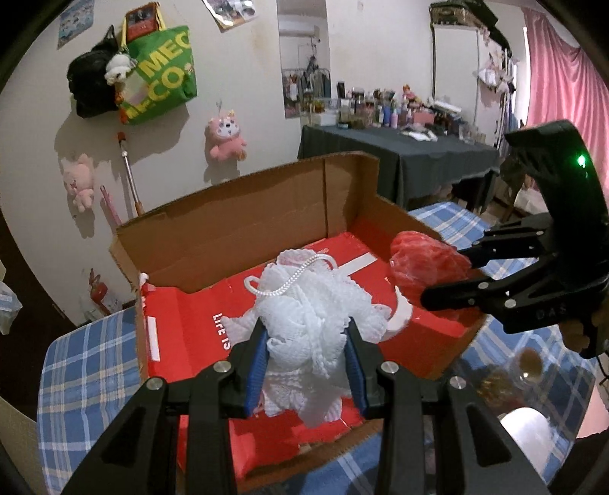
The real-world distance between the point at <479, 204> and the point at <274, 301> is approximately 192.5 cm.
The real-world distance between the point at <151, 117> and the point at <279, 462> is approximately 108.6 cm.
The real-world distance between the point at <398, 141> and the point at <285, 389> is approximately 101.0 cm.
The depth of the point at <285, 389> is 10.2 cm.
In camera coordinates, the point at <450, 125> has a depth of 108.0 cm.
Looking through the camera, the point at <279, 462> is about 14.1 cm away.
